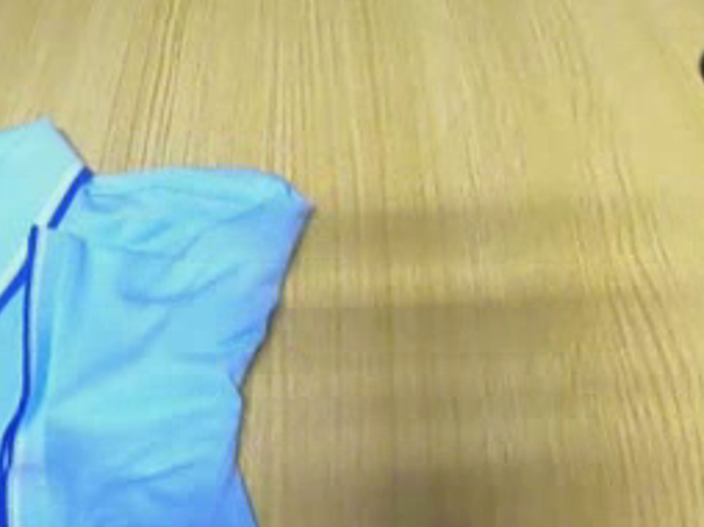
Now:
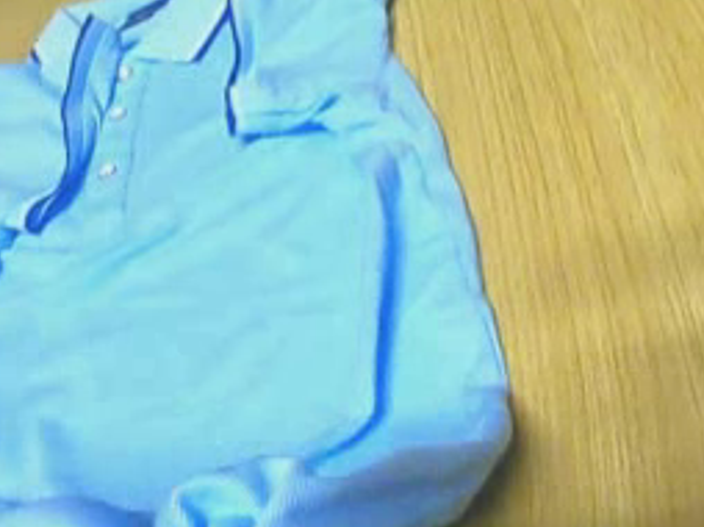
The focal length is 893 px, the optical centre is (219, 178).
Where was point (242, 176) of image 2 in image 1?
out of view
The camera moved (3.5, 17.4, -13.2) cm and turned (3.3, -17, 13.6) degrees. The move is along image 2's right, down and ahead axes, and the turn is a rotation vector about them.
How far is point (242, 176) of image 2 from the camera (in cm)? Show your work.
Match in image 1: out of view, so can't triangulate
Depth by eye: about 39.0 cm
